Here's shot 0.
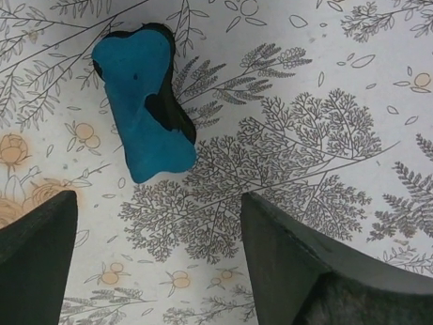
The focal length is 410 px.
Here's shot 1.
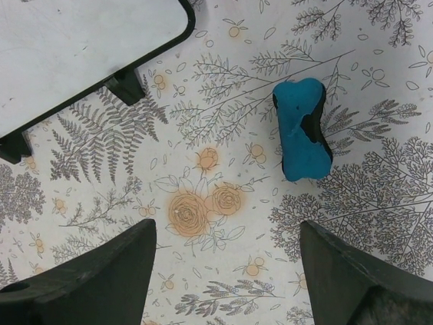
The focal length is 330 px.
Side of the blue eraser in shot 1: right.
